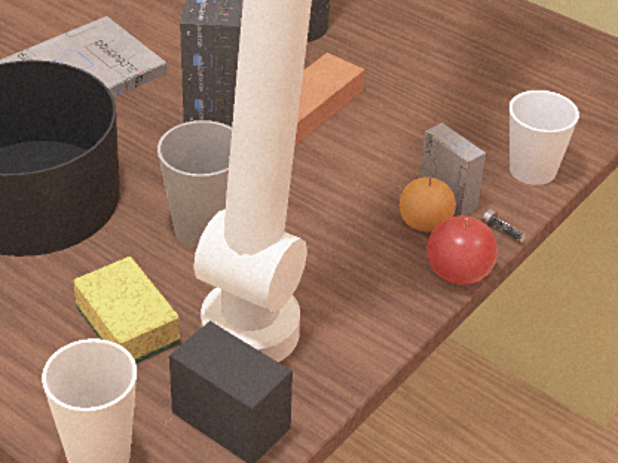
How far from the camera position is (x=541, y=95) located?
1.466m

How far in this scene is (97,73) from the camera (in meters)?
1.579

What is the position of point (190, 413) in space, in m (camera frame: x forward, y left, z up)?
(1.192, 0.109, -0.167)

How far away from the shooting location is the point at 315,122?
153.0cm

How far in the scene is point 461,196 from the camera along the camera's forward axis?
141.1cm

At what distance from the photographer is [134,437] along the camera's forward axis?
1193mm

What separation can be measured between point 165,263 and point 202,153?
12.4 centimetres

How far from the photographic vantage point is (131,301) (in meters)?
1.263

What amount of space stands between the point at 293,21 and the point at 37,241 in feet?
1.450

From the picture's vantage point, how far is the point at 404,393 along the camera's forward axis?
2.157 meters

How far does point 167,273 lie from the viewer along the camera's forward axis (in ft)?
4.432

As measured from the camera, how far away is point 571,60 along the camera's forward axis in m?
1.660

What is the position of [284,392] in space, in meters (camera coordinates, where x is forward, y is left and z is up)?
(1.159, 0.022, -0.143)

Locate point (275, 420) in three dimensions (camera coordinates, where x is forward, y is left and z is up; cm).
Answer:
(117.1, 3.0, -17.0)
